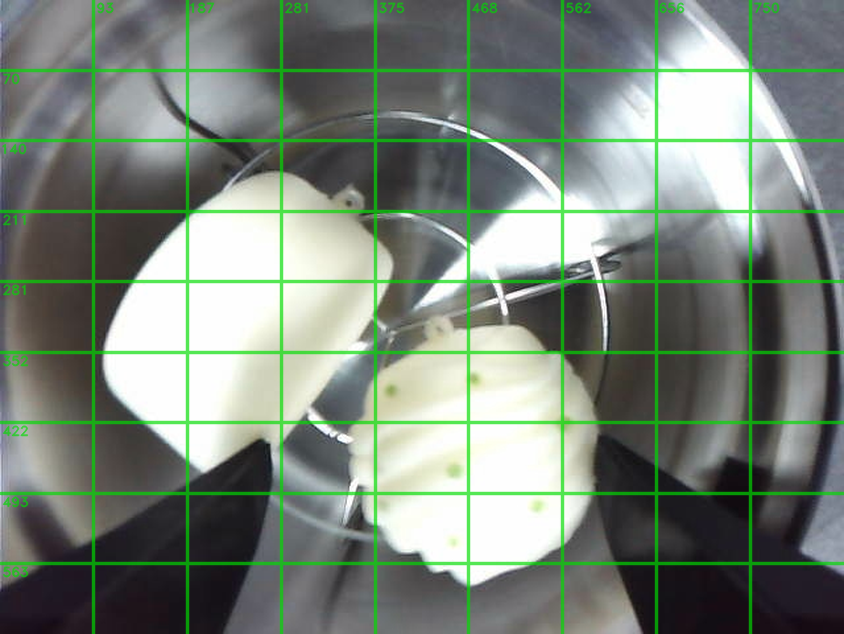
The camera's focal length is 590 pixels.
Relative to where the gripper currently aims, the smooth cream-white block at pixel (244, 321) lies 0.037 m left and 0.030 m up.
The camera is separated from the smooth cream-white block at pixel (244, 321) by 0.115 m.
